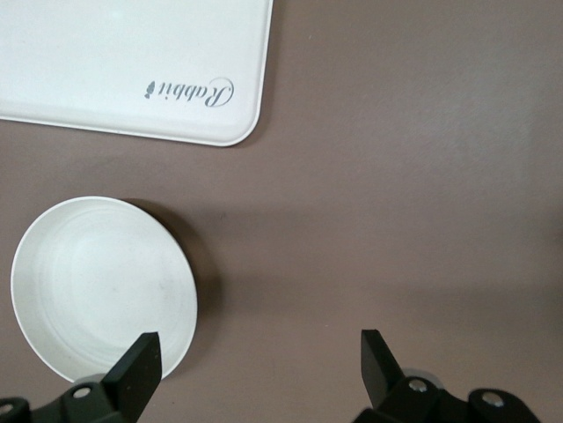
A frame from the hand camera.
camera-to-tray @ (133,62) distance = 0.31 m
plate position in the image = (104,295)
